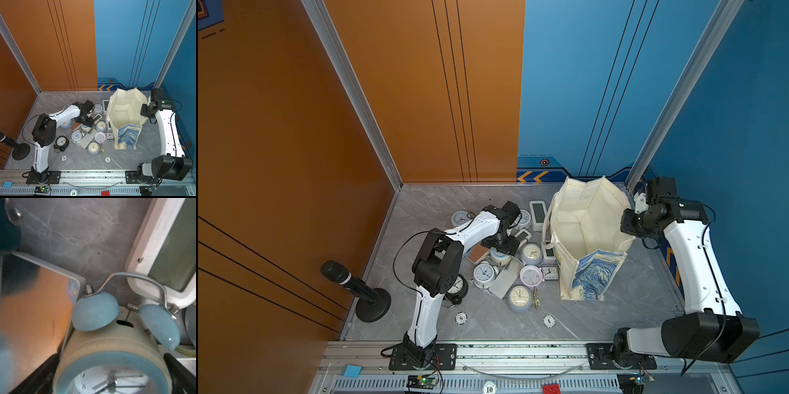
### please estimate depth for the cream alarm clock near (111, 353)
6.2 cm

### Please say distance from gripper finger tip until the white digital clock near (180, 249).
9.2 cm

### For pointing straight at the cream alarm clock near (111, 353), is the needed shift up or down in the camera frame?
up

